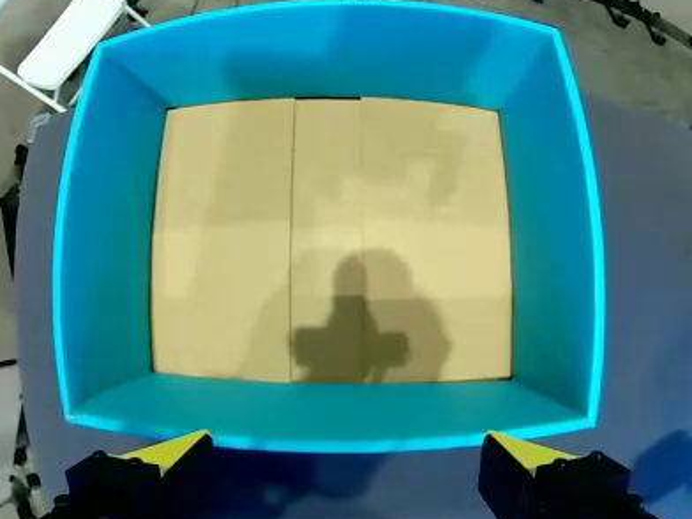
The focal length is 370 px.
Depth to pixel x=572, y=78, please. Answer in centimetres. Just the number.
21.8
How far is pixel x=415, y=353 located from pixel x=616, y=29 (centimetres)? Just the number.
205.7
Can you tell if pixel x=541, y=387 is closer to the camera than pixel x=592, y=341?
Nope.
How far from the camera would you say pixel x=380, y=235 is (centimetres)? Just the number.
34.3
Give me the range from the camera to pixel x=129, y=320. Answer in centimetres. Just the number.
29.8
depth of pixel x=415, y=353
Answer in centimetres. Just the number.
33.2
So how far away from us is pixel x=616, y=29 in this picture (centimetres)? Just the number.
125.1
